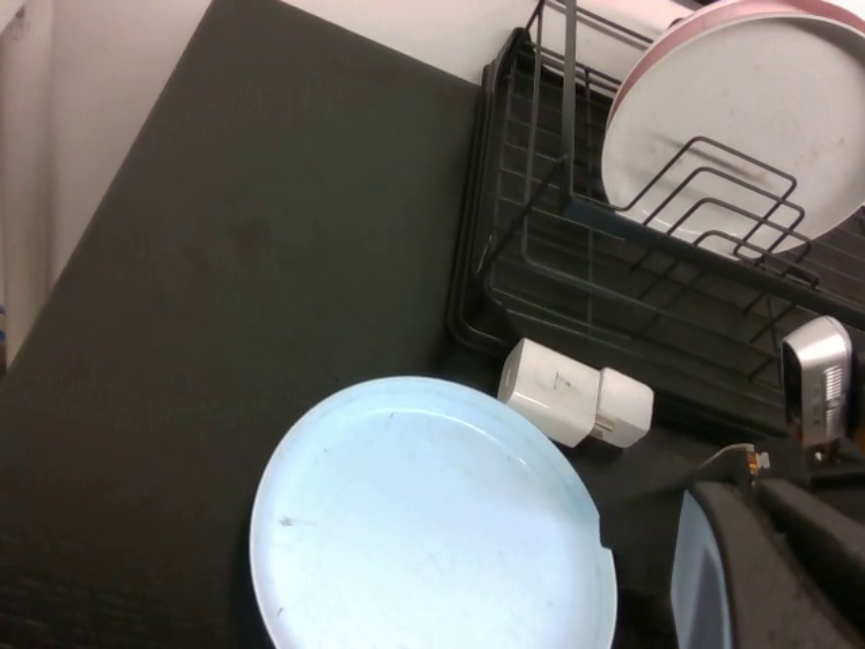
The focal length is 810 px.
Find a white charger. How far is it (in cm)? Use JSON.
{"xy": [575, 402], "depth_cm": 48.3}
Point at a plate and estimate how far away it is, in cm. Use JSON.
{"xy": [422, 519], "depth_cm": 43.0}
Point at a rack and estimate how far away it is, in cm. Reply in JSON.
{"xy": [700, 318], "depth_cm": 59.6}
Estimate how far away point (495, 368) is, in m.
0.52
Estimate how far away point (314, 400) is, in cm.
45.5
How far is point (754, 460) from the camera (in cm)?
36.4
